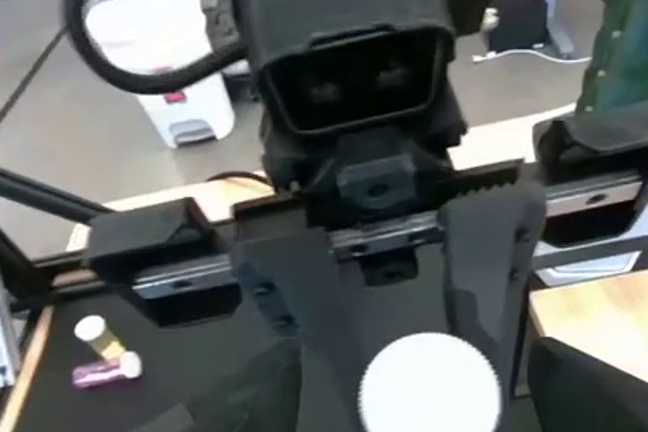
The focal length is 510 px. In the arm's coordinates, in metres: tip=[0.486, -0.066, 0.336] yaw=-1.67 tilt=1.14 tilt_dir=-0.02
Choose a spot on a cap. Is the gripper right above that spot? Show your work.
Cap: pixel (429, 401)
Going straight down, the gripper lands at: (413, 356)
Offset right in the image: about 0.003 m
Offset up in the image: about -0.011 m
Image right, in the arm's axes = (cos(yaw), sin(yaw)) = (cos(-1.67), sin(-1.67)) = (-0.099, -0.995)
Image up, in the arm's axes = (-sin(yaw), cos(yaw)) = (0.995, -0.099)
Move = offset right * image right + offset up * image up = 0.003 * (-0.099, -0.995) + (-0.011) * (0.995, -0.099) = (-0.011, -0.002) m
Target = tip + move = (0.486, -0.066) + (-0.011, -0.002) = (0.475, -0.068) m
Length of the move = sqrt((-0.011)^2 + (-0.002)^2) = 0.011 m
Lined up (within 0.02 m)? 0.011 < 0.02, so yes
